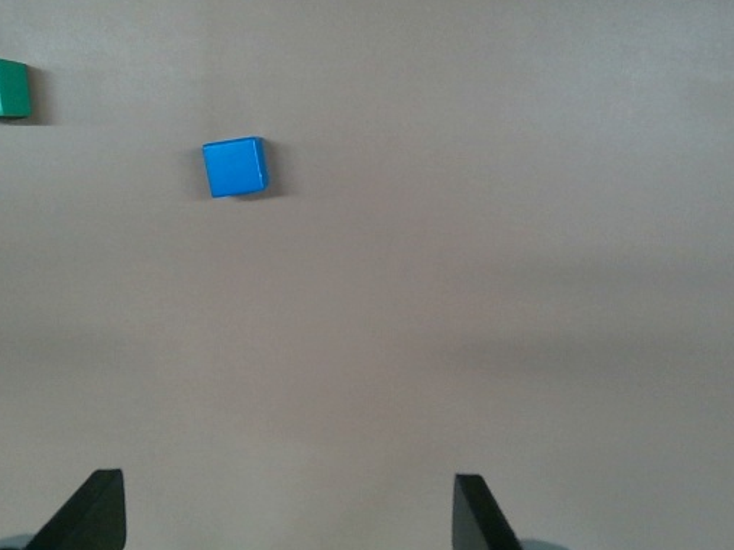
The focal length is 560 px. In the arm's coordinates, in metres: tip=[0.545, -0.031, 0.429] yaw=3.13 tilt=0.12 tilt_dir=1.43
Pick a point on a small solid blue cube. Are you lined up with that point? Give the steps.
Small solid blue cube: at (236, 165)
Spot straight below the gripper: (323, 244)
Offset right in the image ≈ -0.079 m
Offset up in the image ≈ 0.083 m
Image right, in the arm's axes = (cos(yaw), sin(yaw)) = (cos(3.13), sin(3.13)) = (-1.000, 0.012)
Image up, in the arm's axes = (-sin(yaw), cos(yaw)) = (-0.012, -1.000)
Move = offset right × image right + offset up × image up = -0.079 × (-1.000, 0.012) + 0.083 × (-0.012, -1.000) = (0.078, -0.084) m
New position = tip + move = (0.545, -0.031) + (0.078, -0.084) = (0.623, -0.115) m
Distance to move = √(0.078² + (-0.084)²) = 0.115 m
Lined up (within 0.02 m)? 0.115 ≥ 0.02, so no
